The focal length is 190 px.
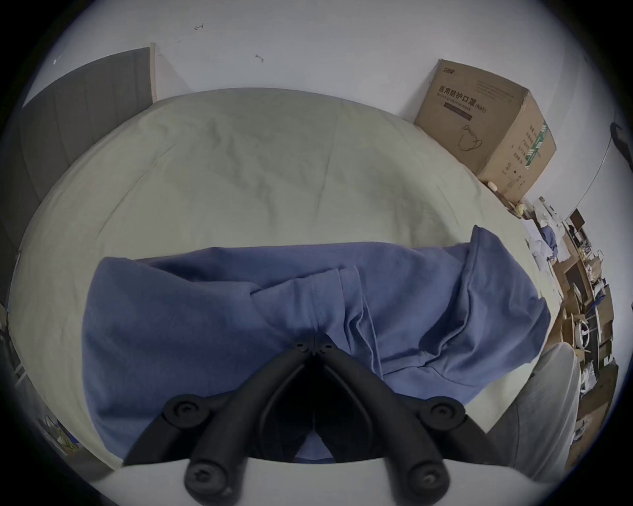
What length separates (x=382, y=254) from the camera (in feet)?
0.469

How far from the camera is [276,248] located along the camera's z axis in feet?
0.442

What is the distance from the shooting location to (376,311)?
12.6 cm

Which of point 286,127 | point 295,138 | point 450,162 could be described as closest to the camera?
point 295,138

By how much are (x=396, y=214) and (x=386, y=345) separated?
0.153 m

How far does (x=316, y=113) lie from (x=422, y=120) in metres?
0.832

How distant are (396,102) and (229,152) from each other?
3.589ft

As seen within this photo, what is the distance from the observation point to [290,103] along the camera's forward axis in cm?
45.6

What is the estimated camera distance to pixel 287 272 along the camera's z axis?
130 millimetres

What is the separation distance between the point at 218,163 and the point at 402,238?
0.239m

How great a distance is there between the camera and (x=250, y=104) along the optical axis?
40.2 cm

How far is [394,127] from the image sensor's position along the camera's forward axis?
1.781 ft

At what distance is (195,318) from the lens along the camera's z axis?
9.4cm

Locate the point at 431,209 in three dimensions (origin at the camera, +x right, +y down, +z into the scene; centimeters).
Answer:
(17.2, -6.6, 24.3)

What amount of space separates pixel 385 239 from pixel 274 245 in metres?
0.108

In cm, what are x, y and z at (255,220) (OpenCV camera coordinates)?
(-5.5, -2.9, 15.9)

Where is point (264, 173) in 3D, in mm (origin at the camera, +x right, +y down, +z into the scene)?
(-62, -95, 203)

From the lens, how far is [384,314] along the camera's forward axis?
0.125 meters

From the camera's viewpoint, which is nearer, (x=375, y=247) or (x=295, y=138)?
(x=375, y=247)

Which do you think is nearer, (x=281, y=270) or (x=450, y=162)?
(x=281, y=270)

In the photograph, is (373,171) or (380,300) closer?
(380,300)

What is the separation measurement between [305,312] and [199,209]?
0.137 m

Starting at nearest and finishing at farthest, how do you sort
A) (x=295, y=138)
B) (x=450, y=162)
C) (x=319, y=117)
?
(x=295, y=138)
(x=319, y=117)
(x=450, y=162)
